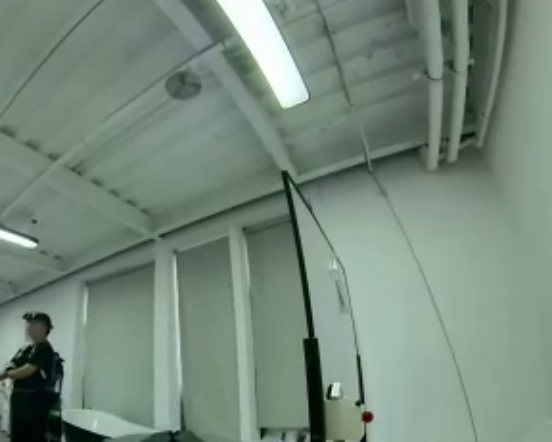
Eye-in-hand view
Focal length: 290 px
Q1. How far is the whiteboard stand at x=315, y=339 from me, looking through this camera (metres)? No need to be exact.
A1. 0.71

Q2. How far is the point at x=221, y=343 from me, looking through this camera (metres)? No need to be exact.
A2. 2.42

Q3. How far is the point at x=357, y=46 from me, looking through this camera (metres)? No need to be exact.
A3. 1.79

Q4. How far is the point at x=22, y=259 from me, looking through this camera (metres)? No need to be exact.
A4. 2.75

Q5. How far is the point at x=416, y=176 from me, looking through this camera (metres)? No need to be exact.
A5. 2.40

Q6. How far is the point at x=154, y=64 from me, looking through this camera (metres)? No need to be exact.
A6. 1.58

